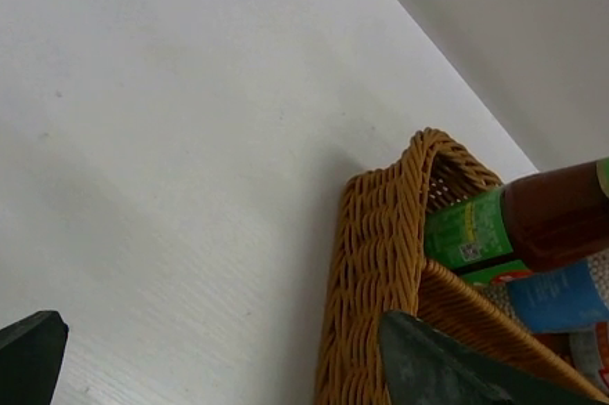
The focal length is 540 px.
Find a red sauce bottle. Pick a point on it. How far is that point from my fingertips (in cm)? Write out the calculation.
Where the fingertips would meet: pixel (219, 323), depth ≈ 14.9 cm
Red sauce bottle: pixel (551, 214), depth ≈ 26.6 cm
Ahead = object depth − fingertip depth = 26.6 − 14.9 = 11.7 cm
Right of the fingertips ≈ 16.1 cm
Down from the fingertips ≈ -4.1 cm
Straight-line distance = √(ahead² + right² + down²) = √(11.7² + 16.1² + (-4.1)²) = 20.3 cm
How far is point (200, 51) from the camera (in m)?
0.32
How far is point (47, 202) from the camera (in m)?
0.23
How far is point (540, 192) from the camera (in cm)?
27.2
